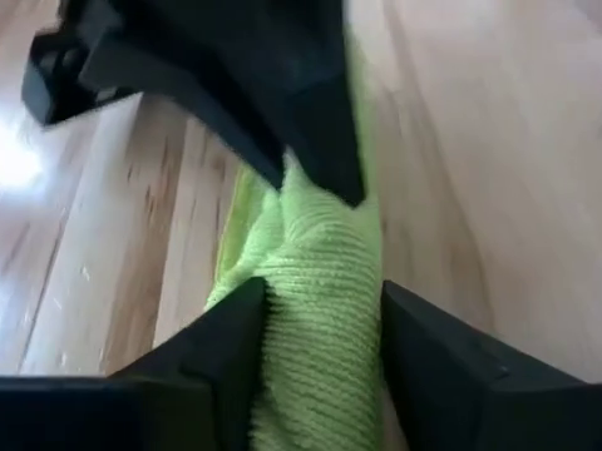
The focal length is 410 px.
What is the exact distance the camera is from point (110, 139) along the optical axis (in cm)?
16.1

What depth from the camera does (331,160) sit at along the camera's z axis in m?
0.108

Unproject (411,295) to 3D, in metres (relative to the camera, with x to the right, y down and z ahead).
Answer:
(0.026, 0.016, 0.095)

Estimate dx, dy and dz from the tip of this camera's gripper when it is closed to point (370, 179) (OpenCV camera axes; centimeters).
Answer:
(1.5, -3.4, 1.9)

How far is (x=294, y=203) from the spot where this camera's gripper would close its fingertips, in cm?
2.7

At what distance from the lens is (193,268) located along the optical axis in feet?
0.408

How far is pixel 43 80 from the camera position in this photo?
142 millimetres

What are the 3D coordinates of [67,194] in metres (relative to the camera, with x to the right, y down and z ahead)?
(-0.088, -0.012, 0.149)

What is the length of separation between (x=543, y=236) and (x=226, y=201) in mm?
95

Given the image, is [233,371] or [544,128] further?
[544,128]

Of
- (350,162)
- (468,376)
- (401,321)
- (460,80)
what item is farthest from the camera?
(460,80)

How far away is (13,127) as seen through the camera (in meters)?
0.176

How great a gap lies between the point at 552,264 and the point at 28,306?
6.14 inches

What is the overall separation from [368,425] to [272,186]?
70mm

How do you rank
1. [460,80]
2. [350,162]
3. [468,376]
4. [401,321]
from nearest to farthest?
1. [468,376]
2. [401,321]
3. [350,162]
4. [460,80]

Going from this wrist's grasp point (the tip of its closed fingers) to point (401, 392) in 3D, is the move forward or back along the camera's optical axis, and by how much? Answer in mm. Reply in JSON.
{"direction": "back", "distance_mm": 23}

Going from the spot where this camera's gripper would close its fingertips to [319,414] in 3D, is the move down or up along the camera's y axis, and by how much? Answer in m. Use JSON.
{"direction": "down", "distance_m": 0.021}

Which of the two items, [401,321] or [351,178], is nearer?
[401,321]

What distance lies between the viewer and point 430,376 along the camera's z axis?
0.243 ft

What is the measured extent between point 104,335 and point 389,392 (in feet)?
0.271

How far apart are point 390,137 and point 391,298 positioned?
0.066 meters

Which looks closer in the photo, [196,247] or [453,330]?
[453,330]

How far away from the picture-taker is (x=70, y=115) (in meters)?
0.158

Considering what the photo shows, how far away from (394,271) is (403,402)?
37mm

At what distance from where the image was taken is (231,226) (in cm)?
13.0

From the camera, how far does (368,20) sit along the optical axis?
0.560ft

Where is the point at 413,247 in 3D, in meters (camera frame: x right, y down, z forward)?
(0.032, 0.006, 0.116)
